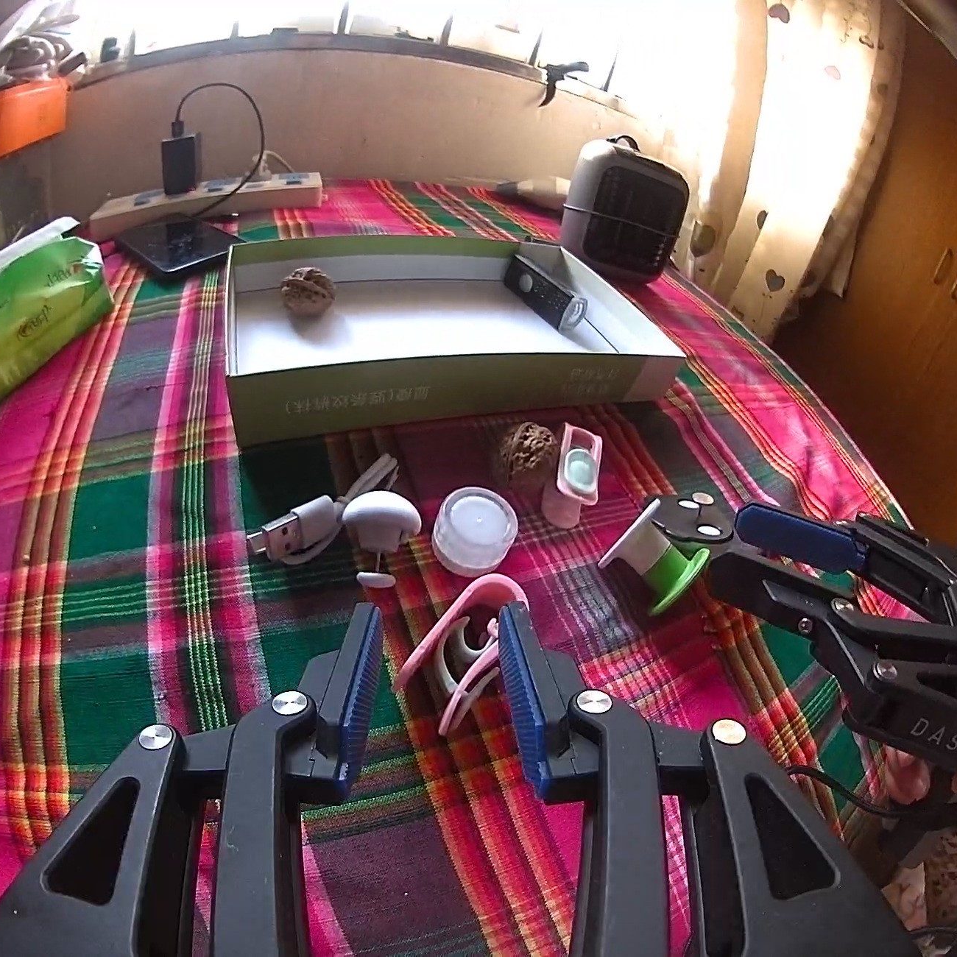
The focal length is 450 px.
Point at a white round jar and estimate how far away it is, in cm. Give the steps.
Pixel: (475, 531)
Edge pixels: (452, 572), (493, 491)
Span in the image = sqrt((493 - 452)**2 + (572 - 491)**2) = 91 px
Actual span ~ 3.2 cm
Depth = focal length * actual span / span in the image = 450 * 3.2 / 91 = 15.8 cm
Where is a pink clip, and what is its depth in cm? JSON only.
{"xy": [466, 656], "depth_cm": 12.7}
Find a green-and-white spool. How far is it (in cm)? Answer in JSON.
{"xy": [657, 556], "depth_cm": 14.9}
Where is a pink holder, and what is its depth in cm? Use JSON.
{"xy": [576, 472], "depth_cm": 16.9}
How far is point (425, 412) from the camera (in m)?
0.194
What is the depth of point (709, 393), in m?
0.281
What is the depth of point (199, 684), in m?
0.117
